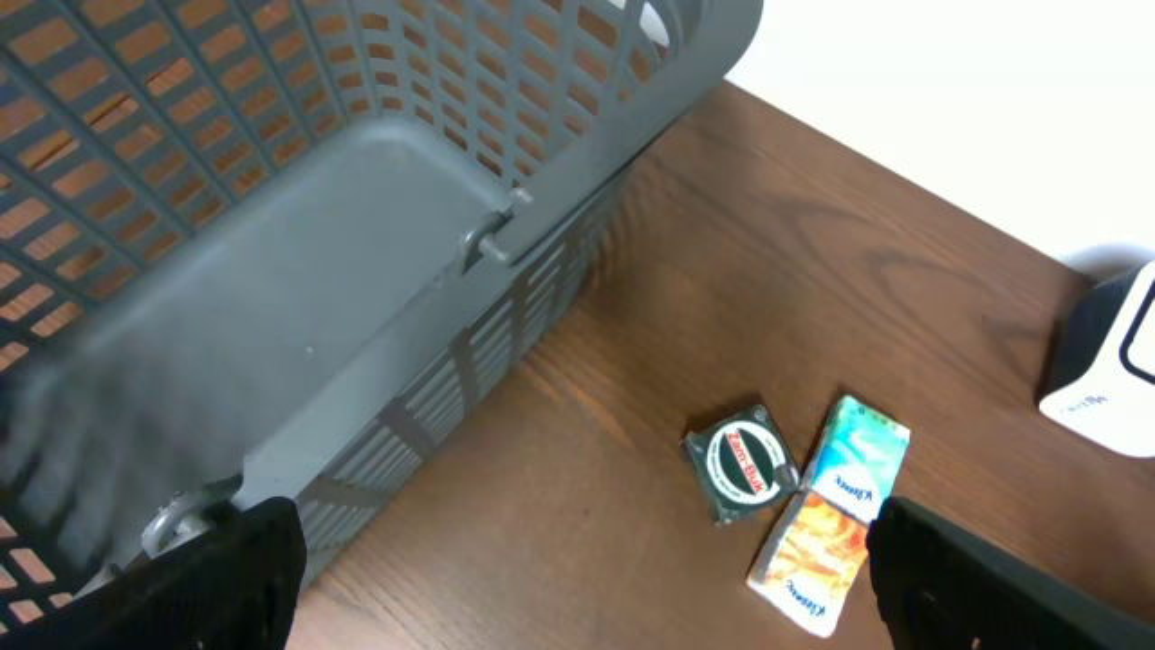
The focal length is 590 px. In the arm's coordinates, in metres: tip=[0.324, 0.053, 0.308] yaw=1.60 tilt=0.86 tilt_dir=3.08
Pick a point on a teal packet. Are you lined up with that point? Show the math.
Teal packet: pixel (852, 472)
Where the gripper would land if it went straight down: (524, 564)
Error right in the image ≈ 0.218 m
Error up in the image ≈ 0.061 m
Image right, in the arm's axes = (cos(yaw), sin(yaw)) = (cos(1.60), sin(1.60)) = (-0.029, 1.000)
Image up, in the arm's axes = (-sin(yaw), cos(yaw)) = (-1.000, -0.029)
Move = error right × image right + error up × image up = 0.218 × (-0.029, 1.000) + 0.061 × (-1.000, -0.029) = (-0.067, 0.216) m
Target = tip + move = (0.324, 0.053) + (-0.067, 0.216) = (0.257, 0.269) m
Length of the move = √((-0.067)² + 0.216²) = 0.226 m
Lined up (within 0.02 m)? 0.226 ≥ 0.02, so no
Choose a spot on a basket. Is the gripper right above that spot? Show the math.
Basket: pixel (311, 174)
Where the gripper would land if it went straight down: (524, 564)
Error right in the image ≈ -0.179 m
Error up in the image ≈ 0.275 m
Image right, in the arm's axes = (cos(yaw), sin(yaw)) = (cos(1.60), sin(1.60)) = (-0.029, 1.000)
Image up, in the arm's axes = (-sin(yaw), cos(yaw)) = (-1.000, -0.029)
Move = error right × image right + error up × image up = -0.179 × (-0.029, 1.000) + 0.275 × (-1.000, -0.029) = (-0.270, -0.187) m
Target = tip + move = (0.324, 0.053) + (-0.270, -0.187) = (0.054, -0.134) m
Length of the move = √((-0.270)² + (-0.187)²) = 0.328 m
Lined up (within 0.02 m)? 0.328 ≥ 0.02, so no
